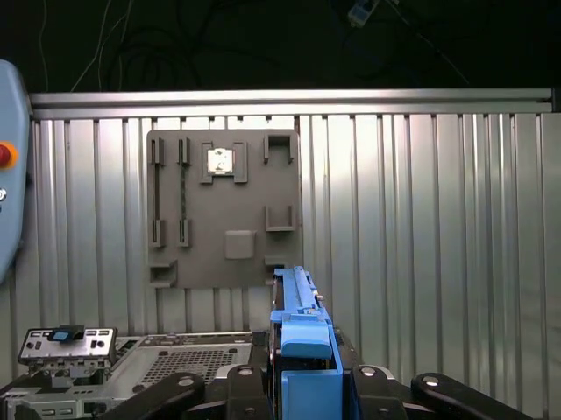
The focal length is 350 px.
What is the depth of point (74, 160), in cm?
47.6
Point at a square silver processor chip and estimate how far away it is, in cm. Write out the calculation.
Pixel: (219, 157)
Opposite edges: (207, 161), (233, 161)
Size in pixels = 233 − 207 = 26 px
Actual size ≈ 3.5 cm
Distance from the camera = focal length × actual size ÷ size in pixels = 350 × 3.5 ÷ 26 = 47.1 cm
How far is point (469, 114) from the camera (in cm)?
50.5
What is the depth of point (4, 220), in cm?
43.7
